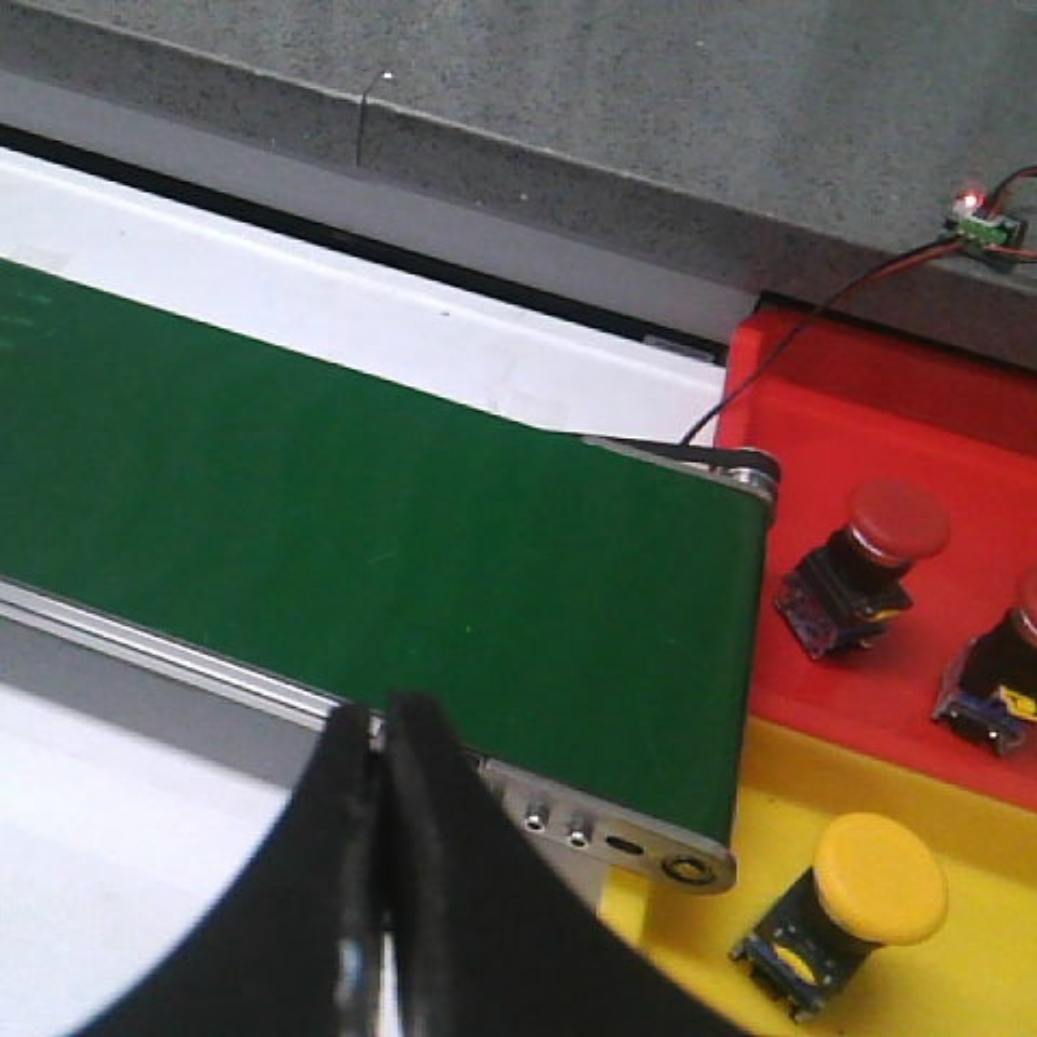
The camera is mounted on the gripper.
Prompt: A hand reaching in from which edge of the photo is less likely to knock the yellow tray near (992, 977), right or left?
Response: Left

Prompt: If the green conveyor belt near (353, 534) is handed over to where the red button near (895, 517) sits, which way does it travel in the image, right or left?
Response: Right

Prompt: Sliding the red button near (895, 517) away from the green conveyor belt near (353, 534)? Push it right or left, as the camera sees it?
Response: Right

